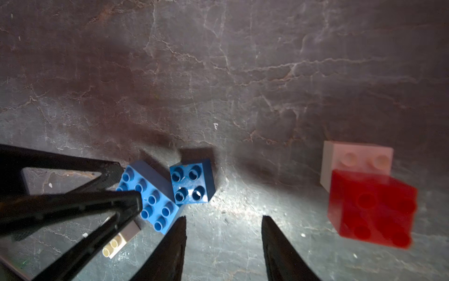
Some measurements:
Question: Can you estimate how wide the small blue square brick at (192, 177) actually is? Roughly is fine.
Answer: roughly 36 mm

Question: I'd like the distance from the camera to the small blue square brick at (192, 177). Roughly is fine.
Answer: roughly 131 mm

